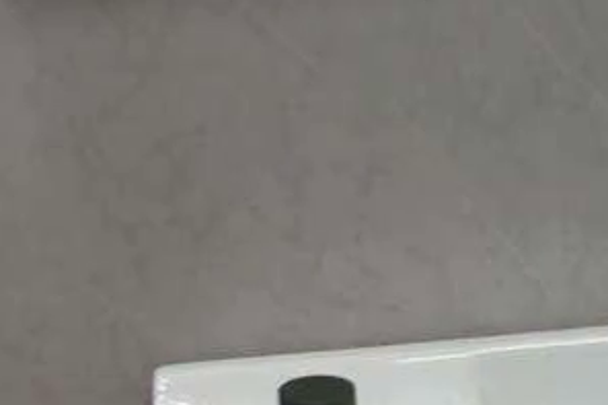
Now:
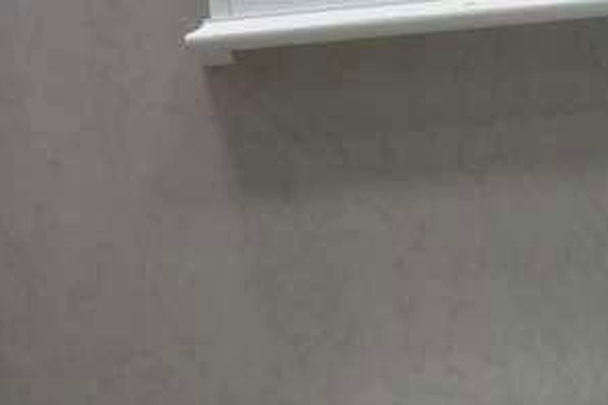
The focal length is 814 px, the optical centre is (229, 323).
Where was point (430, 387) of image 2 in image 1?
[333, 298]
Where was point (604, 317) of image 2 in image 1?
[588, 187]
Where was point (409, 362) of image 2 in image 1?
[302, 261]
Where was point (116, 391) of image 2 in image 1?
out of view
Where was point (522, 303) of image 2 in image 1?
[468, 167]
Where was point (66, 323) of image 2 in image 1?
out of view
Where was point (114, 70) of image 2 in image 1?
out of view
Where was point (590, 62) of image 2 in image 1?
out of view
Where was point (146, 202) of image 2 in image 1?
out of view
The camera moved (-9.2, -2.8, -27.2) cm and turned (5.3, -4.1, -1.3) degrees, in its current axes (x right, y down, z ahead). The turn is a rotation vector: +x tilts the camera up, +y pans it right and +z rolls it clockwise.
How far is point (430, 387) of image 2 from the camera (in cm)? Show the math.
Same point in image 1: (333, 298)
Lens distortion: small
With the camera's turn undone = (333, 298) rotated by (-5.3, 4.1, 1.3) degrees = (393, 377)
Shift in x = 393 − 430 = -37 px
Pixels from centre = 393 − 229 = 164 px
Depth = (focal length × move right − pixels from centre × move ahead) ÷ shift = (814 × (-9.2) − 164 × (-27.2)) ÷ (-37) = (-7488.8 − (-4460.8)) ÷ (-37) = -3028 ÷ (-37) = 81.8 cm
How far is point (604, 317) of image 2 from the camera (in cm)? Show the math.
Same point in image 1: (588, 187)
Lens distortion: small
With the camera's turn undone = (588, 187) rotated by (-5.3, 4.1, 1.3) degrees = (658, 269)
Shift in x = 658 − 604 = 54 px
Pixels from centre = 658 − 229 = 429 px
Depth = (focal length × move right − pixels from centre × move ahead) ÷ shift = (814 × (-9.2) − 429 × (-27.2)) ÷ 54 = (-7488.8 − (-11668.8)) ÷ 54 = 4180 ÷ 54 = 77.4 cm
